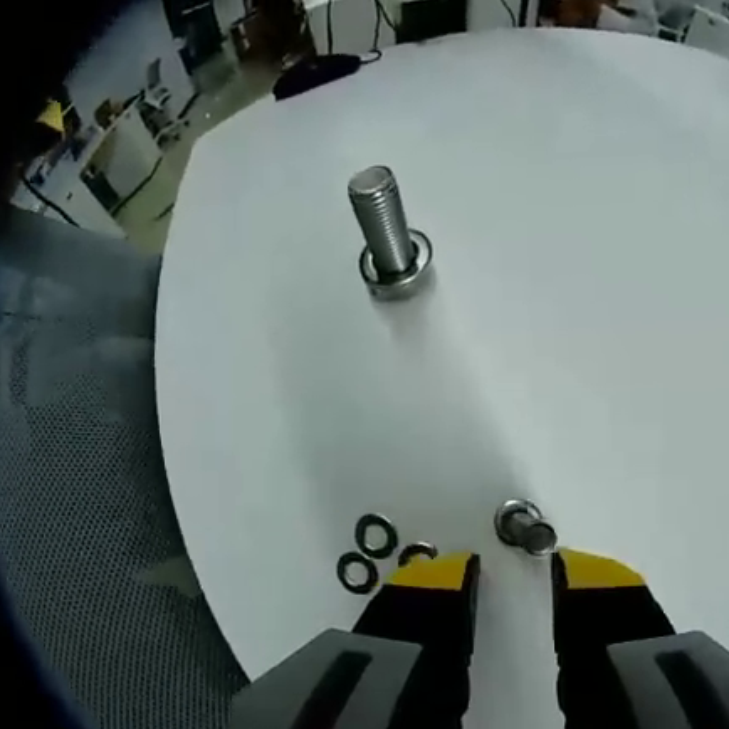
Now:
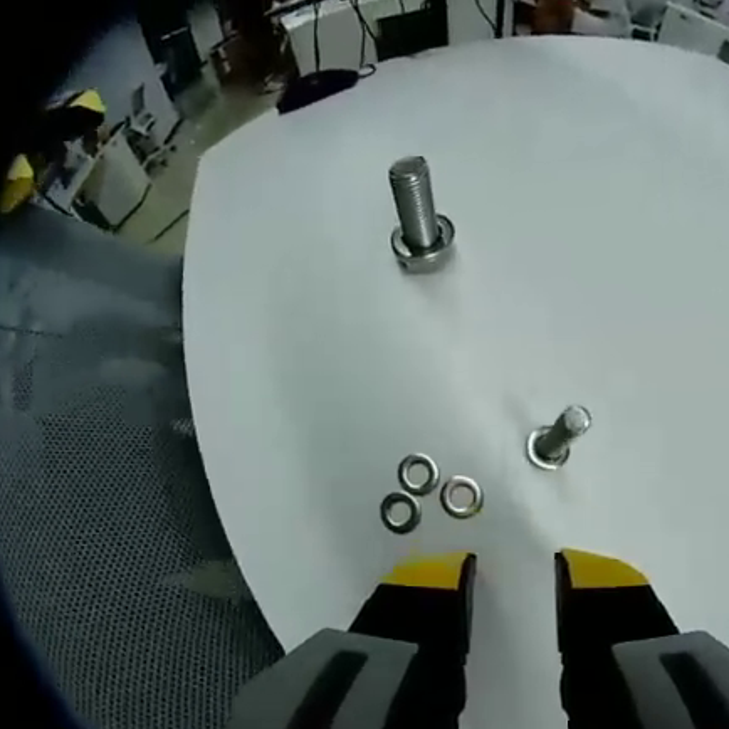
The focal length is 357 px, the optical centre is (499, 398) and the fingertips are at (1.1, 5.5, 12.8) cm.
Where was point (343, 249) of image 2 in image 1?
[313, 264]
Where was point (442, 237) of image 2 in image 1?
[417, 259]
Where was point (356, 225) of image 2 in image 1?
[336, 233]
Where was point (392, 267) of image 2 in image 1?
[362, 292]
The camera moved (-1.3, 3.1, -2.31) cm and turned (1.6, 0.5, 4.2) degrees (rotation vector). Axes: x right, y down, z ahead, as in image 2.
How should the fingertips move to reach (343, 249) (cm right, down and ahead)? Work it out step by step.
In image 1: (313, 264)
Lens distortion: too large to triangulate
Depth ≈ 20.2 cm
Right of the camera ≈ -10.2 cm
Down from the camera ≈ -9.7 cm
From the fingertips = (right, down, depth) - fingertips = (-10.2, -9.7, 20.2) - (1.1, 5.5, 12.8) = (-11.3, -15.2, 7.4) cm
Between the fingers? no
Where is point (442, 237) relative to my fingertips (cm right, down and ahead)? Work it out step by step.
In image 1: (417, 259)
Lens distortion: too large to triangulate
Depth ≈ 18.3 cm
Right of the camera ≈ -3.2 cm
Down from the camera ≈ -9.0 cm
From the fingertips = (right, down, depth) - fingertips = (-3.2, -9.0, 18.3) - (1.1, 5.5, 12.8) = (-4.3, -14.5, 5.5) cm
Between the fingers? no
